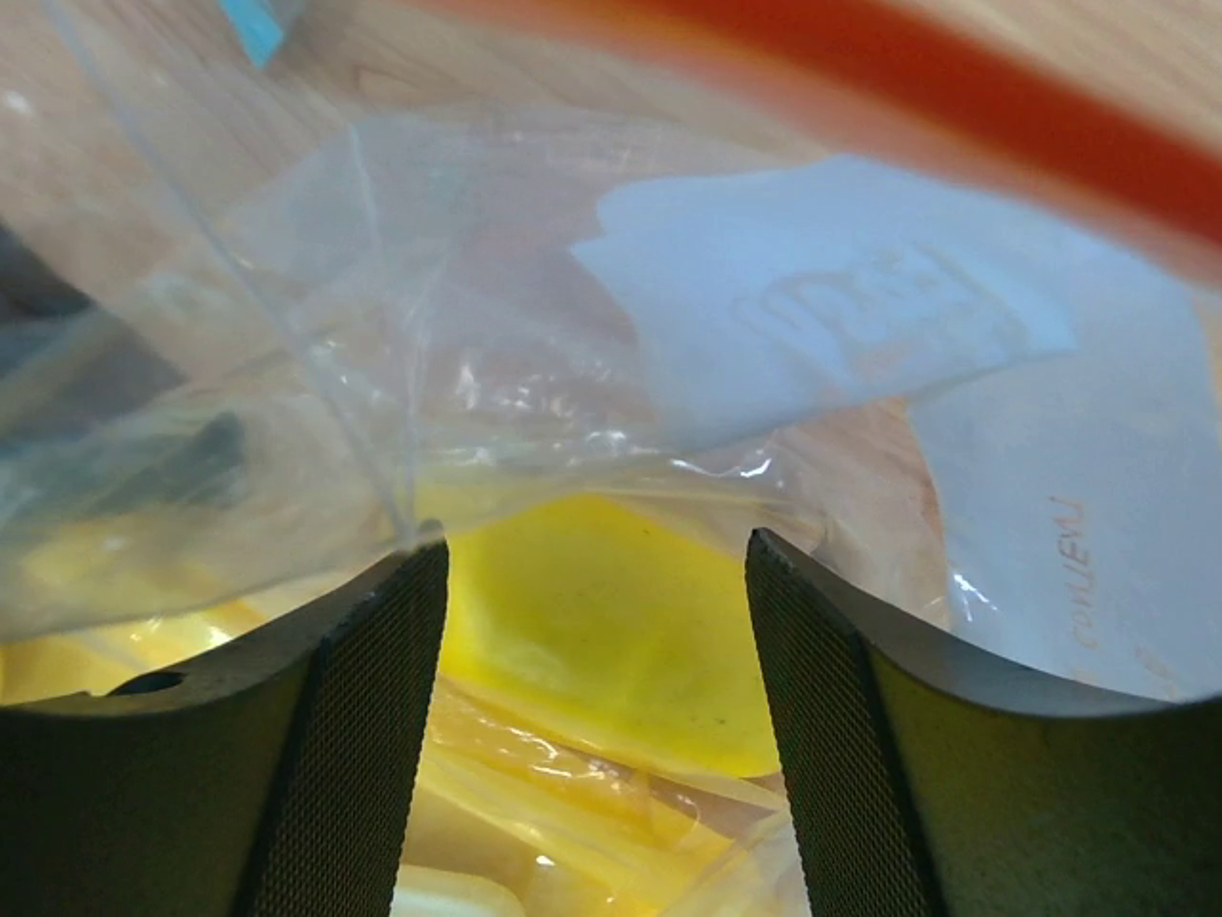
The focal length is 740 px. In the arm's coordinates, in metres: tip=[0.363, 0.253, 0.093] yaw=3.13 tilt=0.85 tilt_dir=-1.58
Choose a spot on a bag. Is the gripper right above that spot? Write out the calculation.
Bag: pixel (382, 344)
Going straight down, the gripper lands at: (599, 532)
Offset right in the image ≈ -0.065 m
Offset up in the image ≈ 0.052 m
Image right, in the arm's axes = (cos(yaw), sin(yaw)) = (cos(3.13), sin(3.13)) = (-1.000, 0.012)
Image up, in the arm's axes = (-sin(yaw), cos(yaw)) = (-0.012, -1.000)
Move = offset right · image right + offset up · image up = -0.065 · (-1.000, 0.012) + 0.052 · (-0.012, -1.000) = (0.064, -0.053) m
Goal = tip + move = (0.363, 0.253) + (0.064, -0.053) = (0.427, 0.200) m
Length of the move = √(0.064² + (-0.053)²) = 0.083 m
Lined up (within 0.02 m)? 0.083 ≥ 0.02, so no
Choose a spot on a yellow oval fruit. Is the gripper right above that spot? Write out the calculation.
Yellow oval fruit: pixel (611, 640)
Going straight down, the gripper lands at: (599, 532)
Offset right in the image ≈ 0.003 m
Offset up in the image ≈ -0.027 m
Image right, in the arm's axes = (cos(yaw), sin(yaw)) = (cos(3.13), sin(3.13)) = (-1.000, 0.012)
Image up, in the arm's axes = (-sin(yaw), cos(yaw)) = (-0.012, -1.000)
Move = offset right · image right + offset up · image up = 0.003 · (-1.000, 0.012) + (-0.027) · (-0.012, -1.000) = (-0.003, 0.027) m
Goal = tip + move = (0.363, 0.253) + (-0.003, 0.027) = (0.360, 0.280) m
Length of the move = √((-0.003)² + 0.027²) = 0.027 m
Lined up (within 0.02 m)? 0.027 ≥ 0.02, so no
